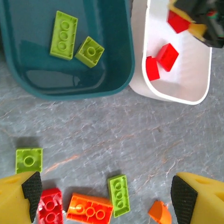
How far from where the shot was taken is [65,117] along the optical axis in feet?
0.90

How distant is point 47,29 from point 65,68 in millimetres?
61

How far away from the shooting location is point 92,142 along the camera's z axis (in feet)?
0.97

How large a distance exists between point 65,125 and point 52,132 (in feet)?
0.07

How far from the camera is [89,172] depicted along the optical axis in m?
0.29

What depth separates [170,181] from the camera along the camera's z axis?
383 millimetres

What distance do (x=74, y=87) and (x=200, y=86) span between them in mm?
239

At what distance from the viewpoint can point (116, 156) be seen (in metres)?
0.32

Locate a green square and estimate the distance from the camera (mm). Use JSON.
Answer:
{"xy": [29, 160], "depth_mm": 231}

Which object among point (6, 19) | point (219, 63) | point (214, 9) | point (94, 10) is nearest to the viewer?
point (214, 9)

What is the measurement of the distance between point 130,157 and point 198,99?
0.530 ft

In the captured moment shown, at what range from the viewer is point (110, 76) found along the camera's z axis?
292mm

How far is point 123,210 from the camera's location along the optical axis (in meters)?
0.31

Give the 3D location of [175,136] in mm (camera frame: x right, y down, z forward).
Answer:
(134, 52, 395)

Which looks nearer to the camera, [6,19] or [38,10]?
[6,19]

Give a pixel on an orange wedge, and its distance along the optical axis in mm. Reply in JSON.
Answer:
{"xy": [160, 212], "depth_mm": 336}

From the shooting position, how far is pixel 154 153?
364 mm

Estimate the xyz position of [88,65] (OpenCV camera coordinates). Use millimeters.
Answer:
(-36, -72, 281)
